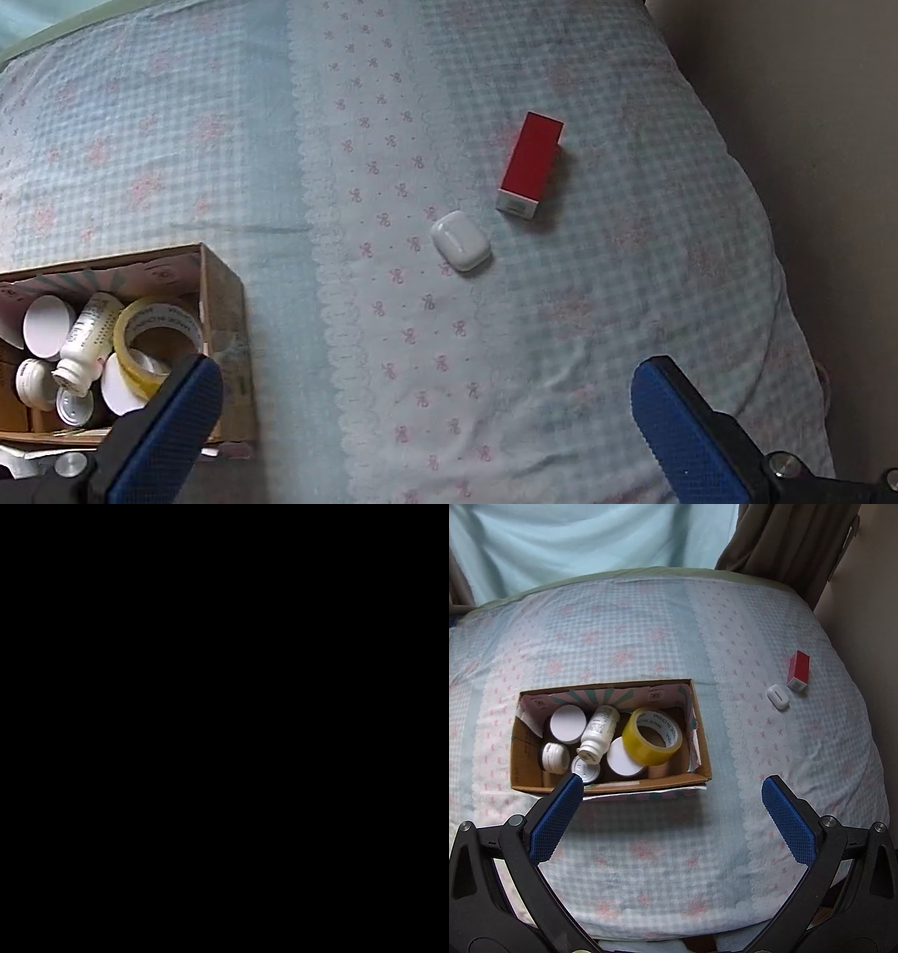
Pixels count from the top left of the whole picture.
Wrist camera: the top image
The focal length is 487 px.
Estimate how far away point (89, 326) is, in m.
0.390
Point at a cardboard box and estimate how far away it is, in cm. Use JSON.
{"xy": [229, 306], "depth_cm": 41.2}
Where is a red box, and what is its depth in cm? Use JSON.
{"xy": [530, 164], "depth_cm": 48.2}
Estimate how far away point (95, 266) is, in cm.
38.0
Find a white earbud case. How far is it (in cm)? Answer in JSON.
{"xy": [461, 240], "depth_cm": 47.4}
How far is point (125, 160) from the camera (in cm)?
53.2
